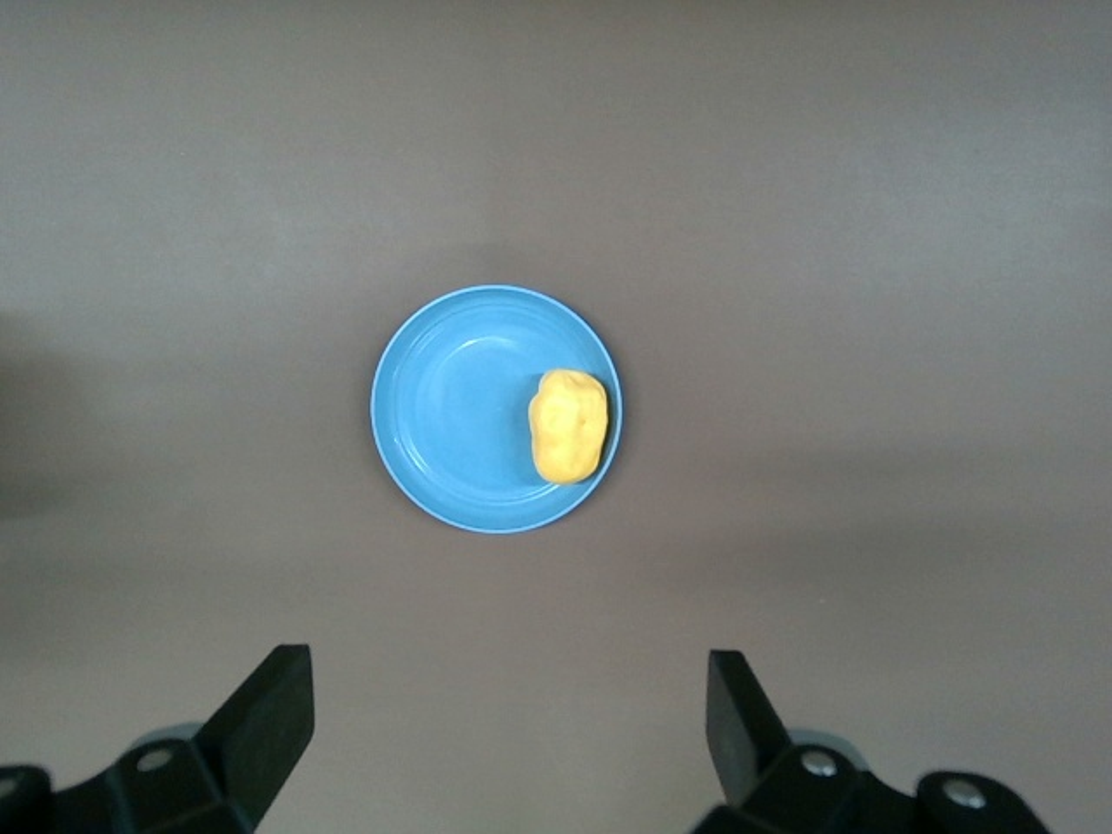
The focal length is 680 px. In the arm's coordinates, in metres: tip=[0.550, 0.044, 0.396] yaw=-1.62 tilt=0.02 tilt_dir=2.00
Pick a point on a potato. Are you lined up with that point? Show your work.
Potato: pixel (569, 426)
Spot straight below the gripper: (551, 440)
Gap right in the picture ≈ 0.014 m
Gap up in the picture ≈ 0.010 m
Picture right, in the arm's axes = (cos(yaw), sin(yaw)) = (cos(-1.62), sin(-1.62)) = (-0.049, -0.999)
Picture up, in the arm's axes = (-sin(yaw), cos(yaw)) = (0.999, -0.049)
Move = gap right × picture right + gap up × picture up = 0.014 × (-0.049, -0.999) + 0.010 × (0.999, -0.049) = (0.009, -0.014) m
Goal = tip + move = (0.550, 0.044) + (0.009, -0.014) = (0.559, 0.030) m
Length of the move = √(0.009² + (-0.014)²) = 0.017 m
Lined up (within 0.02 m)? 0.017 < 0.02, so yes
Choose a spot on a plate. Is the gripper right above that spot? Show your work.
Plate: pixel (436, 417)
Spot straight below the gripper: (551, 440)
Gap right in the picture ≈ -0.096 m
Gap up in the picture ≈ 0.012 m
Picture right, in the arm's axes = (cos(yaw), sin(yaw)) = (cos(-1.62), sin(-1.62)) = (-0.049, -0.999)
Picture up, in the arm's axes = (-sin(yaw), cos(yaw)) = (0.999, -0.049)
Move = gap right × picture right + gap up × picture up = -0.096 × (-0.049, -0.999) + 0.012 × (0.999, -0.049) = (0.017, 0.095) m
Goal = tip + move = (0.550, 0.044) + (0.017, 0.095) = (0.567, 0.139) m
Length of the move = √(0.017² + 0.095²) = 0.097 m
Lined up (within 0.02 m)? 0.097 ≥ 0.02, so no
